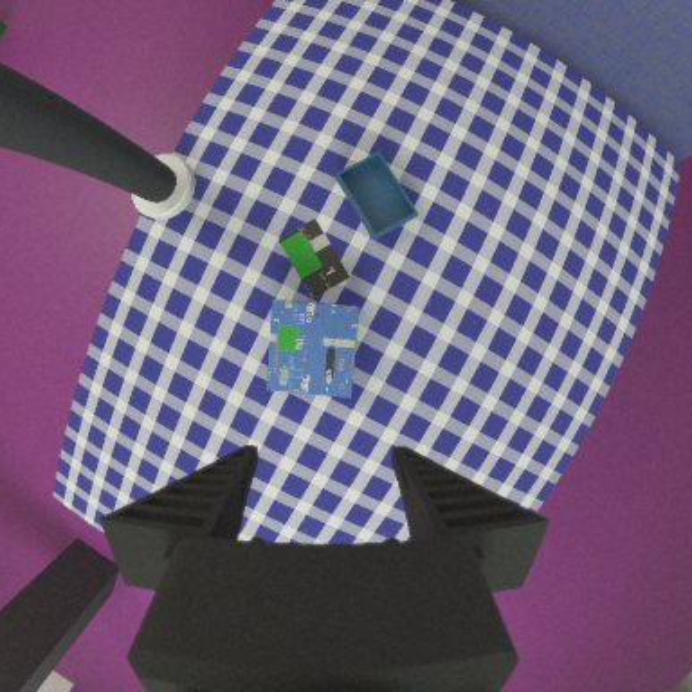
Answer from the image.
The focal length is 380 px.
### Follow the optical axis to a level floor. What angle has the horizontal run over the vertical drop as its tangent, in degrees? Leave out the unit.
7

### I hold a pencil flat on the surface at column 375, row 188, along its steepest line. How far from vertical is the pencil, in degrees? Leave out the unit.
90

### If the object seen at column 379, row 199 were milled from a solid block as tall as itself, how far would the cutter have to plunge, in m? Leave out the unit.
0.020

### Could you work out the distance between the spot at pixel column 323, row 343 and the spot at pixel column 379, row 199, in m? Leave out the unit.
0.191

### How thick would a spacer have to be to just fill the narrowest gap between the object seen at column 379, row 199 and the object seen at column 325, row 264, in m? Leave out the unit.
0.047

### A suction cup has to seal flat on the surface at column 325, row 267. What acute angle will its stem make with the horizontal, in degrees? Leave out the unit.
90

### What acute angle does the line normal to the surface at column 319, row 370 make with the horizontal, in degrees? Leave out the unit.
90

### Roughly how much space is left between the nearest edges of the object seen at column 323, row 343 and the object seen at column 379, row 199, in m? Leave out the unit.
0.083

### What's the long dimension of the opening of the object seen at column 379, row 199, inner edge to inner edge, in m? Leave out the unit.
0.084

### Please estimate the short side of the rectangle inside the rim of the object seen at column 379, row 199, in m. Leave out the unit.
0.054

